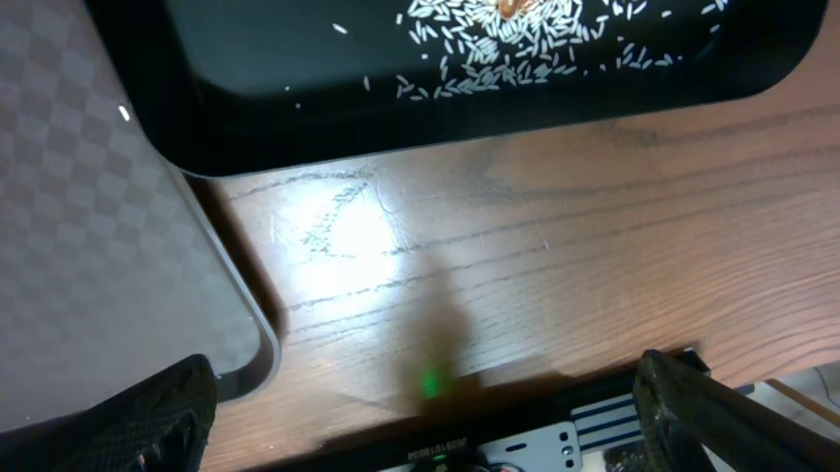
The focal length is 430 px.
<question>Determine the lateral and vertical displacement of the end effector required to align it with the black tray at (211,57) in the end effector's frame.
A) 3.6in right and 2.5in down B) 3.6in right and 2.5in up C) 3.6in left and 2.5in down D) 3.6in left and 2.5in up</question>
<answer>D) 3.6in left and 2.5in up</answer>
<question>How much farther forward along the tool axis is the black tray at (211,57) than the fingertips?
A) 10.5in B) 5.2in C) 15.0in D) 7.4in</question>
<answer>B) 5.2in</answer>
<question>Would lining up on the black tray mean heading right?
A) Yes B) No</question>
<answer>B) No</answer>
